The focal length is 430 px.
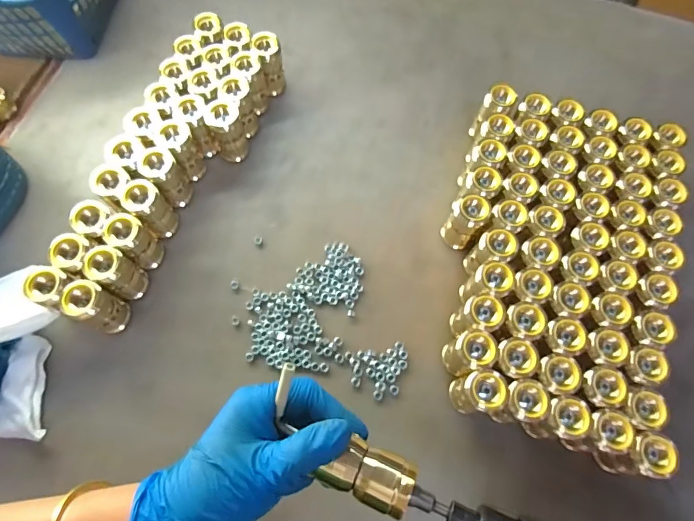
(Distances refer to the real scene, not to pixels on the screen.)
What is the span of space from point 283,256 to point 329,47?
0.273 m

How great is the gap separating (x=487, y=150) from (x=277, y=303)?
24.7 cm

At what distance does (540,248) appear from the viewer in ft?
1.223

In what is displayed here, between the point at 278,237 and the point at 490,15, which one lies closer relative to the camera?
the point at 278,237

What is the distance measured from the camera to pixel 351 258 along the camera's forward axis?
420 millimetres

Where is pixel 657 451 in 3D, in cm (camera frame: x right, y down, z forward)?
(23.2, 14.3, 32.0)

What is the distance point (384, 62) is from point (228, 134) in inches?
8.28

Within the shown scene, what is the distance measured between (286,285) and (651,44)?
1.708 feet

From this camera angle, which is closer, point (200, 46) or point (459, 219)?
point (459, 219)

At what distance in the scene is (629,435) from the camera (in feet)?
1.047

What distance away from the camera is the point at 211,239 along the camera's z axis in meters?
0.433

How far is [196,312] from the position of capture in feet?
1.329

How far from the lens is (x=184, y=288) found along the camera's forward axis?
0.413 meters

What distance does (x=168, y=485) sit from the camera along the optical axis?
24.4cm

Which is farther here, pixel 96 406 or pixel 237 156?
pixel 237 156

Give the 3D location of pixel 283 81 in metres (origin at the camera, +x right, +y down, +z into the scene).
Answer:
(-0.072, -0.204, 0.486)

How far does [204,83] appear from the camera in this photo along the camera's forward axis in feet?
1.409

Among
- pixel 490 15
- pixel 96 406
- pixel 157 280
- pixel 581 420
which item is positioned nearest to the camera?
pixel 581 420

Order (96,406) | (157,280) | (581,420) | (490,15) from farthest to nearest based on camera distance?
(490,15) → (157,280) → (96,406) → (581,420)

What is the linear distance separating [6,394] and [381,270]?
34.2 centimetres

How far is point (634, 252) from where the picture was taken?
0.379m

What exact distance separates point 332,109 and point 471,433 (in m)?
0.364

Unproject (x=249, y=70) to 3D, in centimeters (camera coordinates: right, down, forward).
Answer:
(-9.9, -19.4, 43.5)
